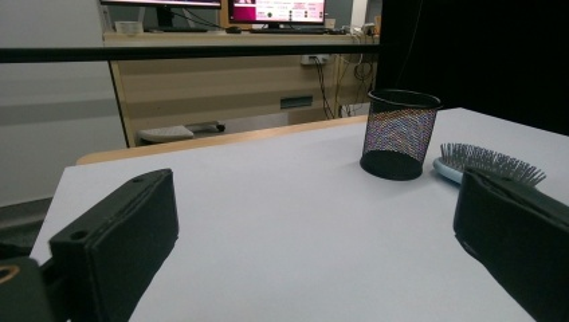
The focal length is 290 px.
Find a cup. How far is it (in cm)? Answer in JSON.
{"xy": [401, 116], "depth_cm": 33.7}
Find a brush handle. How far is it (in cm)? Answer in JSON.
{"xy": [443, 169], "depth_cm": 36.9}
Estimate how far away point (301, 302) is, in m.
0.204
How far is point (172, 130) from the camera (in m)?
1.947
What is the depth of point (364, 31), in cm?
177.3
